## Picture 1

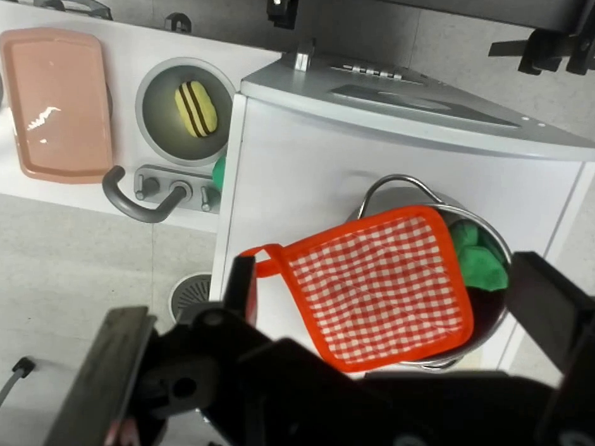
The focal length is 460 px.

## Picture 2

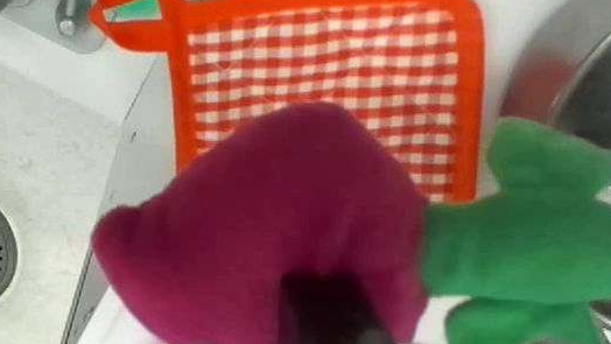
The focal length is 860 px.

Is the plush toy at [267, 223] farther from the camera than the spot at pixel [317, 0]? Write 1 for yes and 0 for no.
0
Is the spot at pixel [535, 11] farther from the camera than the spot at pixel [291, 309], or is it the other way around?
The spot at pixel [535, 11]
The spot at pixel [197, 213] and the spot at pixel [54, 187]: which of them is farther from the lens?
The spot at pixel [54, 187]
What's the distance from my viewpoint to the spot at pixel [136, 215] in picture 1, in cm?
60.8 centimetres
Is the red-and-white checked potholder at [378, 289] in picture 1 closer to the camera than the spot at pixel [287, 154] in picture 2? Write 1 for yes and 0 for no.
0
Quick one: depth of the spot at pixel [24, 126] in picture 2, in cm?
120.9 centimetres
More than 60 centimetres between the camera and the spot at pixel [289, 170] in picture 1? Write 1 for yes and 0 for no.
0
